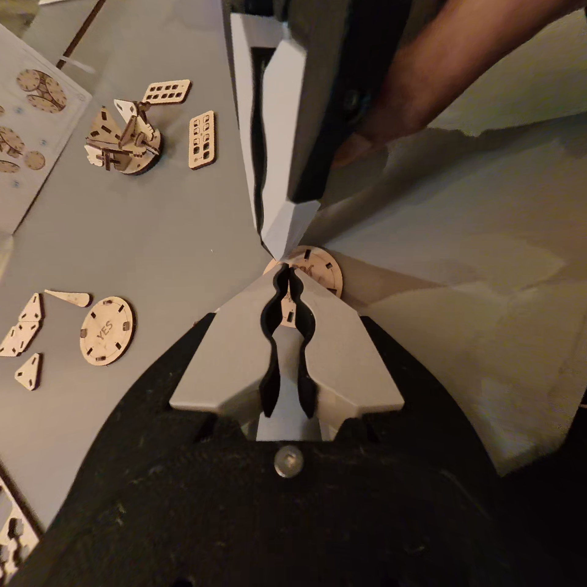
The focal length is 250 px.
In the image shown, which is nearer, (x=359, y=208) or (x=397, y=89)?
(x=397, y=89)

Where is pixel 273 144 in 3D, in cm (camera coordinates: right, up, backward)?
(-0.7, 5.3, -8.7)

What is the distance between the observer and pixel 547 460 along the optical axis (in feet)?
0.339

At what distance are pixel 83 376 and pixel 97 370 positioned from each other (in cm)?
1.5

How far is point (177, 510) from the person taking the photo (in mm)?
43

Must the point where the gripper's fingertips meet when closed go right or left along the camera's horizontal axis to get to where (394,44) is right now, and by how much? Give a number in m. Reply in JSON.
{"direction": "right", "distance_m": 0.022}

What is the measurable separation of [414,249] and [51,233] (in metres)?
0.331

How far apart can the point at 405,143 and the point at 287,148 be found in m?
0.117

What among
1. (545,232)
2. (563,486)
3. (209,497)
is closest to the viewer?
(209,497)

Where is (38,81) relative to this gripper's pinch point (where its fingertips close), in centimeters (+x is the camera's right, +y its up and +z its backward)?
(-26.4, 20.4, -10.1)

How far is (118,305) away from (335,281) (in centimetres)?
17.0

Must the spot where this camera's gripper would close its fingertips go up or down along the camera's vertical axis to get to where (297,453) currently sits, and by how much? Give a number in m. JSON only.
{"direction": "down", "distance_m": 0.048}

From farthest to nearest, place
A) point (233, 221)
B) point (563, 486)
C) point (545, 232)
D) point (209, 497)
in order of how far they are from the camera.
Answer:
1. point (233, 221)
2. point (545, 232)
3. point (563, 486)
4. point (209, 497)

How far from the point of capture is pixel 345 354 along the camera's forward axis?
3.12 inches

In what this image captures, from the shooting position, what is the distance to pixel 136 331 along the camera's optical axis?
18.6 centimetres

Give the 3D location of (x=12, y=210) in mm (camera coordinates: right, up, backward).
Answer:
(-296, 87, -260)

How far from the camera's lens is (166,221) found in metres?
0.204

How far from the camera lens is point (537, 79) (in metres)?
0.142

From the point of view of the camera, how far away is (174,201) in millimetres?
207

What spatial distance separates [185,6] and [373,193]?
326mm

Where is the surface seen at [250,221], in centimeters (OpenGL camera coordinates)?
(-3.1, 5.2, -17.9)

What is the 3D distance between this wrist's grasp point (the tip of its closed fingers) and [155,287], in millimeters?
114

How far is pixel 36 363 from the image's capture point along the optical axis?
8.06 inches

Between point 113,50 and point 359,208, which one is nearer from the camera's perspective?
point 359,208

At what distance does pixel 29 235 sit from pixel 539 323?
422 millimetres

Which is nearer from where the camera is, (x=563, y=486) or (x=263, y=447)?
(x=263, y=447)

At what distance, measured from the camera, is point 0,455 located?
197mm
